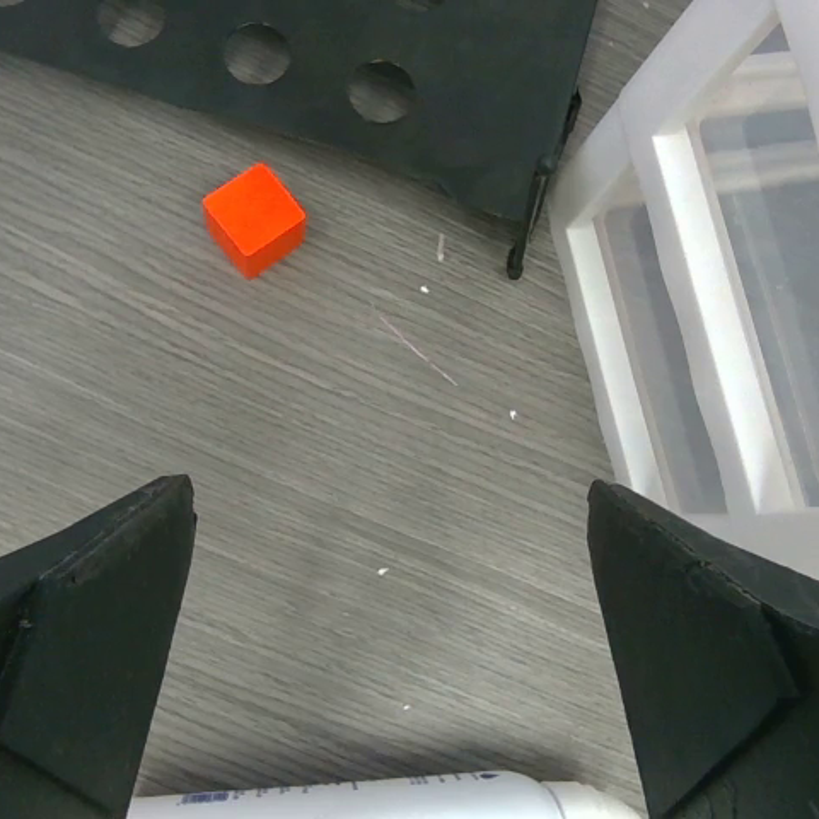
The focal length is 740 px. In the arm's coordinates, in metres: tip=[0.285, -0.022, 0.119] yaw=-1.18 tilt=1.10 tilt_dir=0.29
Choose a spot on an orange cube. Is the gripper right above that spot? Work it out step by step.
Orange cube: pixel (253, 209)
Spot straight below the gripper: (334, 533)
Error right in the picture ≈ -0.030 m
Error up in the picture ≈ 0.102 m
Picture right, in the arm's axes = (cos(yaw), sin(yaw)) = (cos(-1.18), sin(-1.18)) = (0.381, -0.925)
Picture up, in the arm's axes = (-sin(yaw), cos(yaw)) = (0.925, 0.381)
Move = error right × picture right + error up × picture up = -0.030 × (0.381, -0.925) + 0.102 × (0.925, 0.381) = (0.083, 0.067) m
New position = tip + move = (0.285, -0.022) + (0.083, 0.067) = (0.368, 0.045) m
Distance to move = √(0.083² + 0.067²) = 0.107 m
Lined up (within 0.02 m)? 0.107 ≥ 0.02, so no
